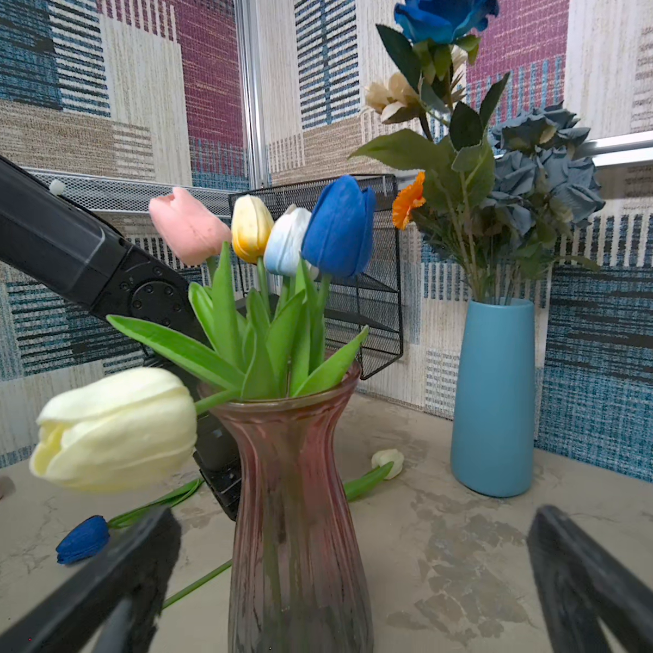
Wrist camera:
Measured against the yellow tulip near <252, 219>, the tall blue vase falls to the right in the image.
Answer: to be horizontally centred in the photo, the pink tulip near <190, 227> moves right.
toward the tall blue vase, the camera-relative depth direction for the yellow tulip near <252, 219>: farther
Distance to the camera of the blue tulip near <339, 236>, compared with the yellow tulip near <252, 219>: closer.
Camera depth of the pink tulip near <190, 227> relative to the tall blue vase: closer.
